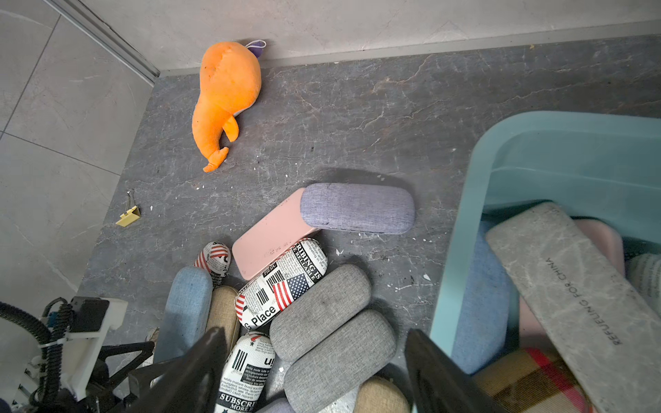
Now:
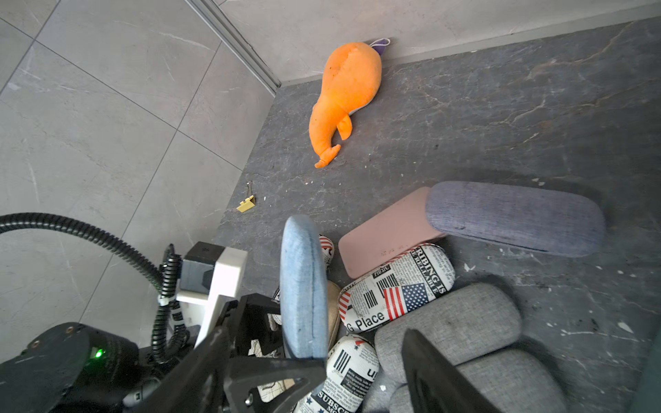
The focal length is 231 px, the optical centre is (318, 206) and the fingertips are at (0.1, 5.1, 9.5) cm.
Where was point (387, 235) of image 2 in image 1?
[273, 235]
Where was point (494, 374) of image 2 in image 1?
[353, 334]
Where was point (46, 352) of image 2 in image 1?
out of view
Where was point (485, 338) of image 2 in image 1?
[347, 308]
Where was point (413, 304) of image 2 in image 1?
[297, 292]
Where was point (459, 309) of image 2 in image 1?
[330, 289]
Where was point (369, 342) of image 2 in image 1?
[265, 335]
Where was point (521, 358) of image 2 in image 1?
[370, 316]
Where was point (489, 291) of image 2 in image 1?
[349, 270]
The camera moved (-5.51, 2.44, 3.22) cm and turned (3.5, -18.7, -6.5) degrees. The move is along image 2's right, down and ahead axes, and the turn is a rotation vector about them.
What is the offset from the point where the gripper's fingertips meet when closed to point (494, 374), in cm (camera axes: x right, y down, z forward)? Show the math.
Match in image 1: (353, 334)
Lens distortion: small
With the camera's turn undone = (353, 334) rotated by (-3.5, 18.7, 6.5) degrees = (422, 376)
Shift in x = 422 - 494 = -72 px
Pixels from centre = 422 - 318 = 104 px
Depth = (focal length × move right - pixels from centre × move ahead) / shift = (231 × (-5.51) - 104 × 3.22) / (-72) = (-1272.81 - 334.88) / (-72) = -1607.69 / (-72) = 22.3 cm
Right of the camera ≈ 17.1 cm
Down from the camera ≈ 15.2 cm
From the fingertips = (right, down, depth) - fingertips = (17.1, 15.2, 22.3) - (0.1, 5.1, 9.5) = (17.0, 10.1, 12.8) cm
Would closing now pinch that exact spot? no
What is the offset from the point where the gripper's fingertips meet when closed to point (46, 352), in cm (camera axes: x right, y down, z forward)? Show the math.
Match in image 1: out of view, so can't triangulate
Depth by eye ≈ 16.1 cm
Right of the camera ≈ -18.9 cm
Down from the camera ≈ 9.5 cm
From the fingertips = (right, down, depth) - fingertips = (-18.9, 9.5, 16.1) - (0.1, 5.1, 9.5) = (-19.0, 4.4, 6.6) cm
Would closing now pinch that exact spot? no
